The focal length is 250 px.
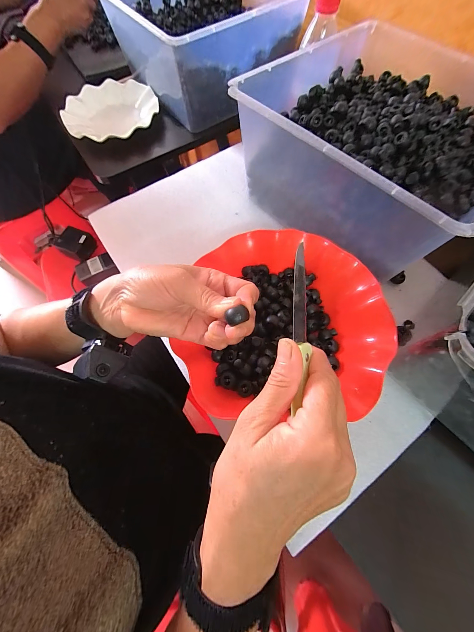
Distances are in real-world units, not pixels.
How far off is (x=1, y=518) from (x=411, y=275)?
1.572 feet

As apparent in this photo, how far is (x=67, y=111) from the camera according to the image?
490mm

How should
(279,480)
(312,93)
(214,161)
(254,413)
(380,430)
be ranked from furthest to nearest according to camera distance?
(214,161) > (312,93) > (380,430) > (254,413) > (279,480)

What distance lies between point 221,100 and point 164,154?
0.483ft

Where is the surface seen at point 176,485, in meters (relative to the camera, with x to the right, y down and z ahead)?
(-0.090, 0.249, 0.366)

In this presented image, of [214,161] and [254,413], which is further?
[214,161]

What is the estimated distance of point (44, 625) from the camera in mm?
145

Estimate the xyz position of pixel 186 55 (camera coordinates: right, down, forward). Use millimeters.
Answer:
(-77, -394, 376)

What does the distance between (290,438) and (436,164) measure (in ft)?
1.17

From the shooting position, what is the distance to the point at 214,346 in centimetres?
20.4

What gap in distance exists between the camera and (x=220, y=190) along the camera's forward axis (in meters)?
0.42

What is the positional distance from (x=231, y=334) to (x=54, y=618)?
20.2 cm

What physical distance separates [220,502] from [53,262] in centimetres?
100.9

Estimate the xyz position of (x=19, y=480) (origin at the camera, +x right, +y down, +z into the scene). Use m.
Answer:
(-0.150, 0.113, 0.171)

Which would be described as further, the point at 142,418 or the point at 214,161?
the point at 214,161

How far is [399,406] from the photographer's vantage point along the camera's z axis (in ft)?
0.94

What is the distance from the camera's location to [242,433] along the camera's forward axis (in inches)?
6.02

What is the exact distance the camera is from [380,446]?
0.874ft

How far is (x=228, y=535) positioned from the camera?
0.464ft

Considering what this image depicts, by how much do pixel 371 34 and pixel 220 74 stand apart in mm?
241

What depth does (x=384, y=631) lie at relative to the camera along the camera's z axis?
0.67 meters

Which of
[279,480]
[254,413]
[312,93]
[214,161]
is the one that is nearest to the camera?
[279,480]

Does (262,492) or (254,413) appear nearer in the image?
(262,492)
